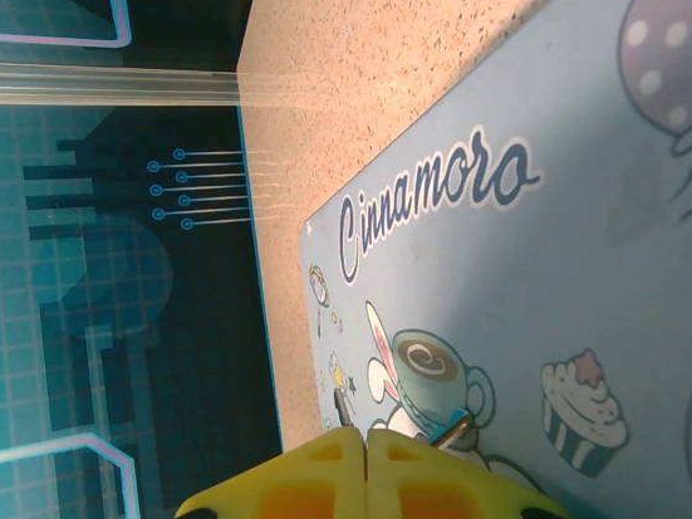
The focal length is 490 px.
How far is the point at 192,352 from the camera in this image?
2.408ft

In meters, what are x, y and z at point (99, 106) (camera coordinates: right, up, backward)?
(-0.364, 0.227, -0.739)

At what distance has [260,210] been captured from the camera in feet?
2.174

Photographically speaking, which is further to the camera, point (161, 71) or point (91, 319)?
point (161, 71)

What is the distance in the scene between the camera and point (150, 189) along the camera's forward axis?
0.747 metres

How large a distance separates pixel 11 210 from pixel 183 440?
1.311 ft

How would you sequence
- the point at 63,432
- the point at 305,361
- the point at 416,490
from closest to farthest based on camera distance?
the point at 416,490 → the point at 305,361 → the point at 63,432

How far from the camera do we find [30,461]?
64.7cm

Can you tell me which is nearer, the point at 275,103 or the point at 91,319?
the point at 275,103

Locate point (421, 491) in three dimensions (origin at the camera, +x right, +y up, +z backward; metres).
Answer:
(0.011, -0.034, -0.071)

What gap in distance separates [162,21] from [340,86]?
42.4cm

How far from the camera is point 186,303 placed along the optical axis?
741 millimetres

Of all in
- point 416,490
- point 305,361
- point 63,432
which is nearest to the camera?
point 416,490

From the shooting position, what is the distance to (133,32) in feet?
2.134

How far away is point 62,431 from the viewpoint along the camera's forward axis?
0.664 meters

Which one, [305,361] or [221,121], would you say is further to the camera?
[221,121]

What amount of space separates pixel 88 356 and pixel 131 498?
0.676 ft

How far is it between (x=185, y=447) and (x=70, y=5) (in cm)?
59.1

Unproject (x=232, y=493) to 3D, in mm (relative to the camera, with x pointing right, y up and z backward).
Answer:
(-16, -32, -67)

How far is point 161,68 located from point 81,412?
0.508 m

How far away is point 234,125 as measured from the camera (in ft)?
2.631

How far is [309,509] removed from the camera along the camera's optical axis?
0.237ft

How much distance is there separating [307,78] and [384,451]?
0.379 m
